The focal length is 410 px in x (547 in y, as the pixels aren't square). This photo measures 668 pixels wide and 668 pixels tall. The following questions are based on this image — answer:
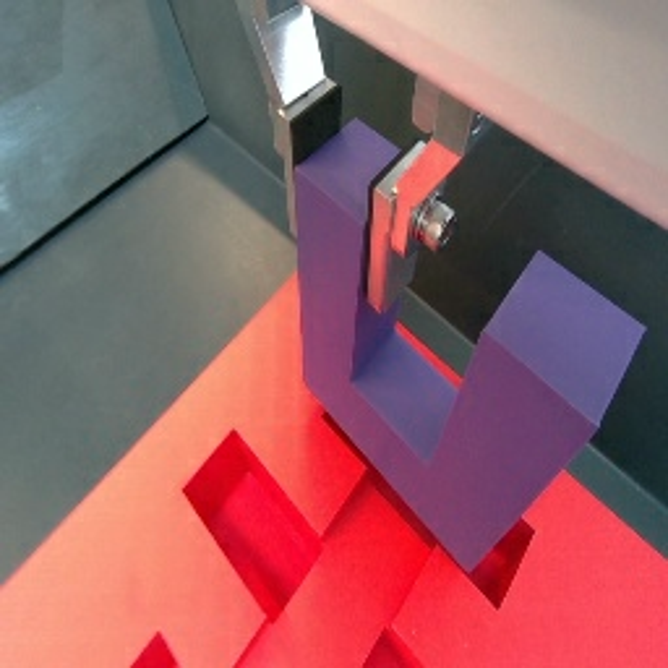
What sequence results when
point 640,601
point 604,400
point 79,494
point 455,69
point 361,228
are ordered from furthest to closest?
1. point 79,494
2. point 640,601
3. point 361,228
4. point 604,400
5. point 455,69

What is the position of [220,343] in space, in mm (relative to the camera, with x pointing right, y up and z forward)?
(-78, -5, 299)

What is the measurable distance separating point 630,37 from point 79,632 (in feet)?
0.739

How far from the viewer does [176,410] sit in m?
0.217

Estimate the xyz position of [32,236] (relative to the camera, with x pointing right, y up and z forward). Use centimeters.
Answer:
(-24.7, 6.1, 33.8)

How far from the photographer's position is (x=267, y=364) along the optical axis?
229 mm

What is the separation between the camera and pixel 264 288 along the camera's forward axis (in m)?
0.320

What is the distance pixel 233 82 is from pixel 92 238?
162mm

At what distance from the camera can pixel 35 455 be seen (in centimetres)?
26.3

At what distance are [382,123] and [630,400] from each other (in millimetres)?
203

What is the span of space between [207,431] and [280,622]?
78 mm

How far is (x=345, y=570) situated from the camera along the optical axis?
189mm

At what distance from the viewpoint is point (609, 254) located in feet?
0.724

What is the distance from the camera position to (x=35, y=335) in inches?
11.96

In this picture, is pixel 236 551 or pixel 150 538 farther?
pixel 236 551

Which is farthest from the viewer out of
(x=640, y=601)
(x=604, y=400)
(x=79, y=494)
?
(x=79, y=494)

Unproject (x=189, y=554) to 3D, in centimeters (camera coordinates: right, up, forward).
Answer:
(-6.3, -7.6, 18.5)

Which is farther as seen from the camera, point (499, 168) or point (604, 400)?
point (499, 168)

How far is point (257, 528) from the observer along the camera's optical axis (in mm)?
233

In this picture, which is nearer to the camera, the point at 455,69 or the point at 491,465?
the point at 455,69

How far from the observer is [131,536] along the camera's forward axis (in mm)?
189

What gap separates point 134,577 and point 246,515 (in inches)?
2.68

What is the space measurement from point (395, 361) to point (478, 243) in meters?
0.126
